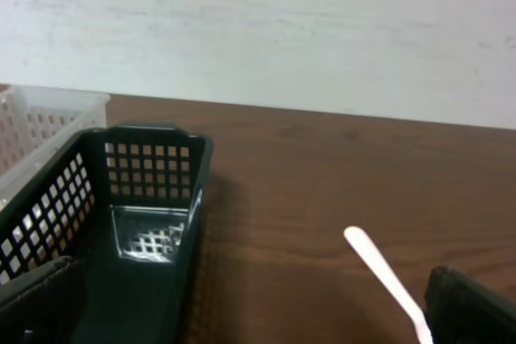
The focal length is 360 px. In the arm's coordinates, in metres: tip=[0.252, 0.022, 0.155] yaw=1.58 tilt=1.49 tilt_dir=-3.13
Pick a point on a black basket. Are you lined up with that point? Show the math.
Black basket: at (135, 305)
Spot straight below the gripper: below the picture
Gap right in the picture: about -0.093 m
Gap up in the picture: about 0.123 m
Picture right, in the arm's axes = (cos(yaw), sin(yaw)) = (cos(1.58), sin(1.58)) = (-0.009, 1.000)
Picture up, in the arm's axes = (-sin(yaw), cos(yaw)) = (-1.000, -0.009)
Move = gap right * picture right + gap up * picture up = -0.093 * (-0.009, 1.000) + 0.123 * (-1.000, -0.009) = (-0.122, -0.094) m
Goal = tip + move = (0.252, 0.022) + (-0.122, -0.094) = (0.130, -0.072) m
Length of the move = sqrt((-0.122)^2 + (-0.094)^2) = 0.154 m
Lined up (within 0.02 m)? 0.154 >= 0.02, so no
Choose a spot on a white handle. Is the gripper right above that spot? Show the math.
White handle: at (383, 271)
Spot straight below the gripper: below the picture
Gap right in the picture: about 0.115 m
Gap up in the picture: about 0.164 m
Picture right, in the arm's axes = (cos(yaw), sin(yaw)) = (cos(1.58), sin(1.58)) = (-0.009, 1.000)
Picture up, in the arm's axes = (-sin(yaw), cos(yaw)) = (-1.000, -0.009)
Move = gap right * picture right + gap up * picture up = 0.115 * (-0.009, 1.000) + 0.164 * (-1.000, -0.009) = (-0.165, 0.114) m
Goal = tip + move = (0.252, 0.022) + (-0.165, 0.114) = (0.087, 0.136) m
Length of the move = sqrt((-0.165)^2 + 0.114^2) = 0.201 m
Lined up (within 0.02 m)? 0.201 >= 0.02, so no
